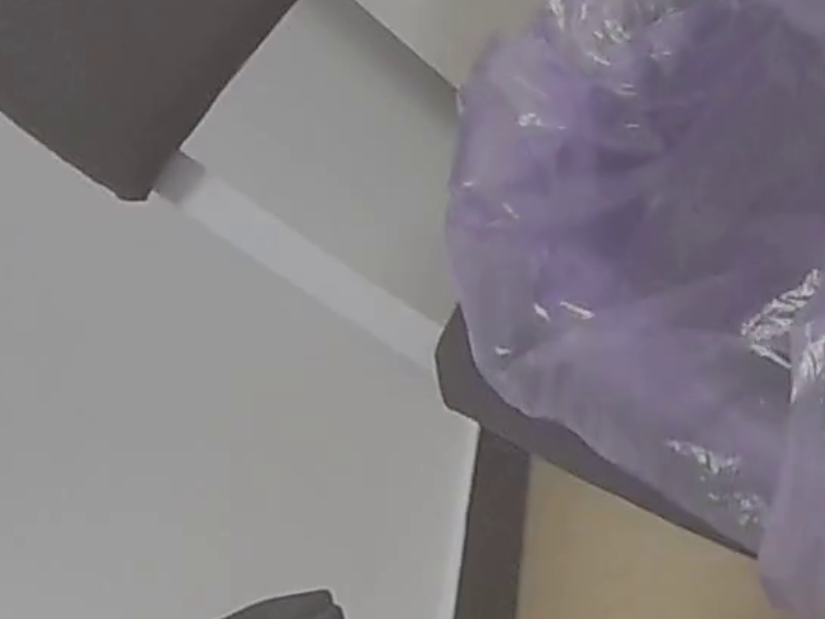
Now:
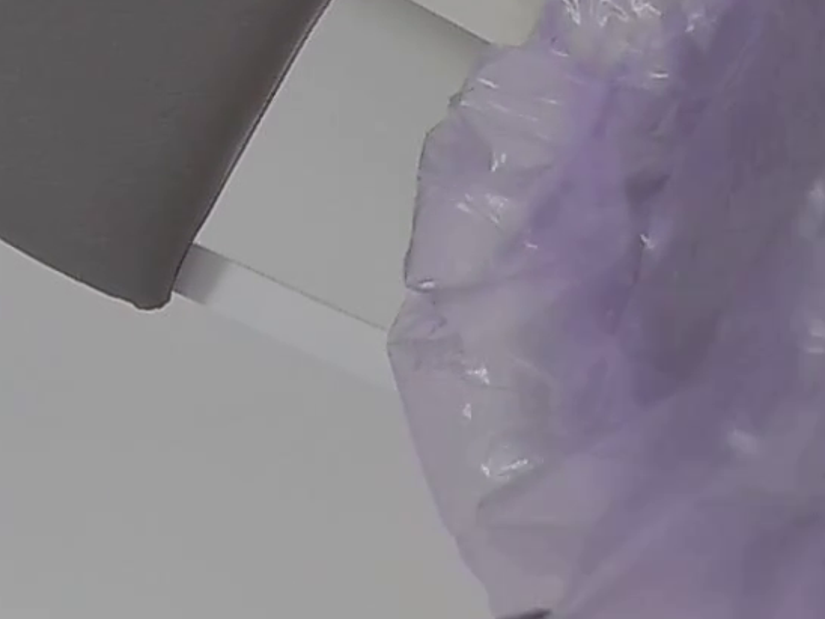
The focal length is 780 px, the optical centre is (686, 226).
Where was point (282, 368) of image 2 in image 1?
[133, 302]
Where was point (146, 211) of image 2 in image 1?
[147, 108]
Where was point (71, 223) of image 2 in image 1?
[79, 109]
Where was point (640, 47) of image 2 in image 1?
[610, 61]
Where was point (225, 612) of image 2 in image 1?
[56, 537]
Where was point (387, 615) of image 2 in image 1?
[212, 557]
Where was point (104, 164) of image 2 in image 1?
[121, 62]
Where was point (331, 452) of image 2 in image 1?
[172, 392]
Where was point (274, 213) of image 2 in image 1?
hidden
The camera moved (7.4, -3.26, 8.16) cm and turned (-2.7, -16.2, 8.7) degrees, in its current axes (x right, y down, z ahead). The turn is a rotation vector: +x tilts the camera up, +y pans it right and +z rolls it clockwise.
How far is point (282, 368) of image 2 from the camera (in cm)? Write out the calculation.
Same point in image 1: (133, 302)
Lens distortion: too large to triangulate
Depth by eye ≈ 68.3 cm
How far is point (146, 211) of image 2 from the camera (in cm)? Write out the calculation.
Same point in image 1: (147, 108)
Lens distortion: too large to triangulate
Depth by eye ≈ 29.6 cm
